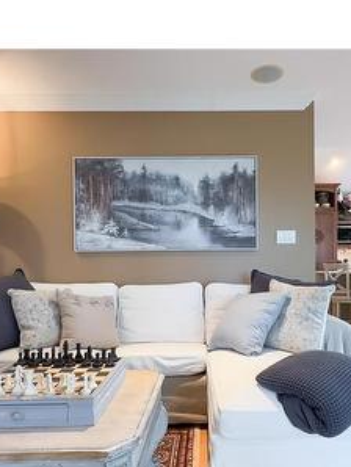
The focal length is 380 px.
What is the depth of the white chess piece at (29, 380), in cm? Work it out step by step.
Edge pixels: (30, 369), (30, 396)
True span ≈ 8.8 cm
Span in the image = 396 − 369 = 27 px
Distance = focal length × true span ÷ span in the image = 380 × 8.8 ÷ 27 = 123.9 cm
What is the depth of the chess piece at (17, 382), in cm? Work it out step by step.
Edge pixels: (20, 366), (17, 396)
True span ≈ 9.8 cm
Span in the image = √((20 − 17)² + (396 − 366)²) = 30 px
Distance = focal length × true span ÷ span in the image = 380 × 9.8 ÷ 30 = 124.1 cm
